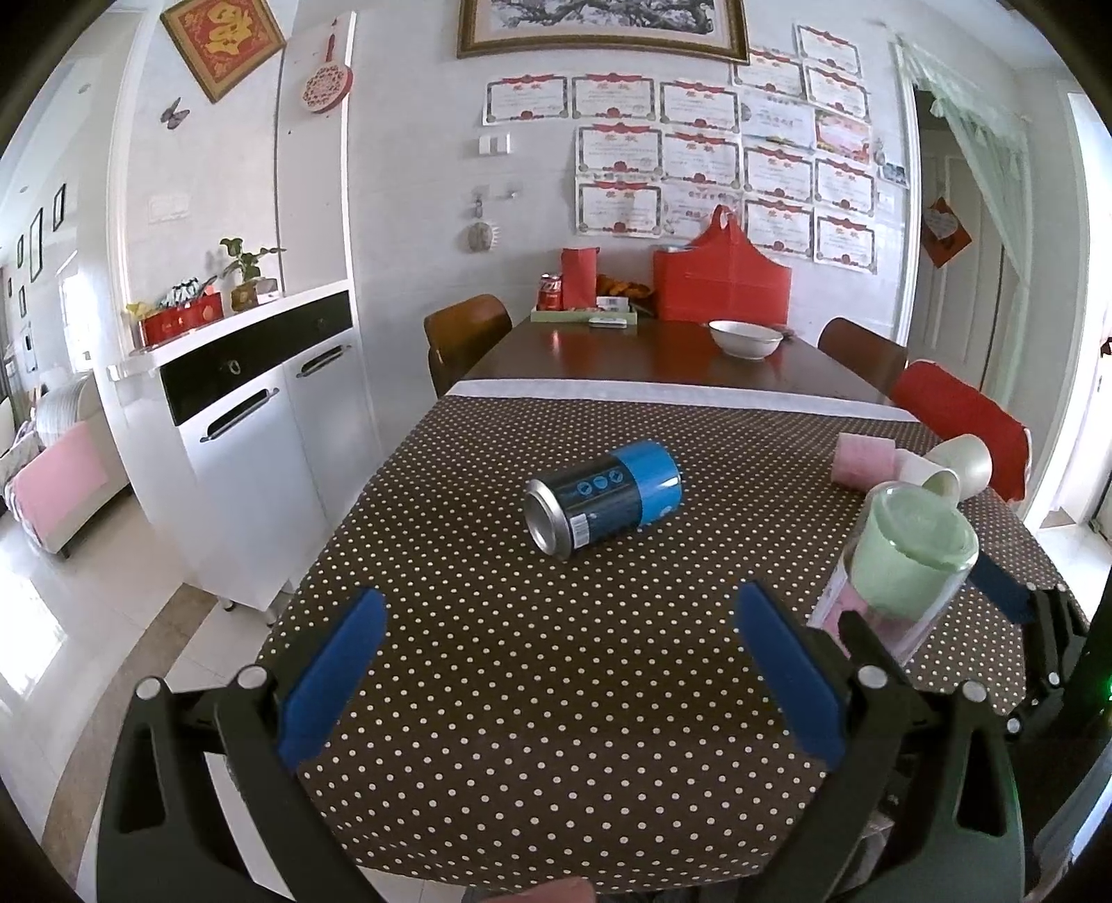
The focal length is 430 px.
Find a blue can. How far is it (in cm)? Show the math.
Position in the image: (604, 496)
Endpoints: (587, 463), (617, 532)
Span in pixels = sqrt((617 - 587)^2 + (532 - 463)^2) = 75 px
Real span ≈ 5.7 cm
Depth = focal length * real span / span in pixels = 430 * 5.7 / 75 = 32.7 cm
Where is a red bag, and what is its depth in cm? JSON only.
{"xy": [712, 280], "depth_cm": 110.5}
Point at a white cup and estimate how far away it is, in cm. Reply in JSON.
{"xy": [912, 468], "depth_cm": 33.2}
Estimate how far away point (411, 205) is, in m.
1.246
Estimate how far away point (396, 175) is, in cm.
118.7
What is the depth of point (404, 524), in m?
0.364
